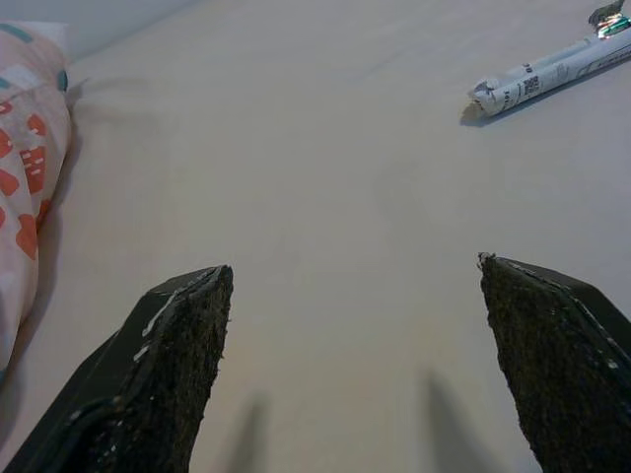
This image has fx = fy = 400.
depth of the wrapper tube at column 547, row 73
A: 0.126 m B: 0.244 m
Answer: B
Find the distance between pixel column 457, row 124 and the camera.
A: 1.164 m B: 0.251 m C: 0.541 m D: 0.116 m
Answer: B
Q: distance between the wrapper tube at column 547, row 73 and pixel column 455, row 410?
A: 0.309 m B: 0.142 m C: 0.096 m D: 0.210 m
Answer: D
So how far away from us is pixel column 570, row 412 in this picture?
A: 0.038 m B: 0.069 m C: 0.021 m
Answer: B
which is deeper pixel column 413, row 141 or pixel column 455, row 410
A: pixel column 455, row 410 B: pixel column 413, row 141
Answer: B
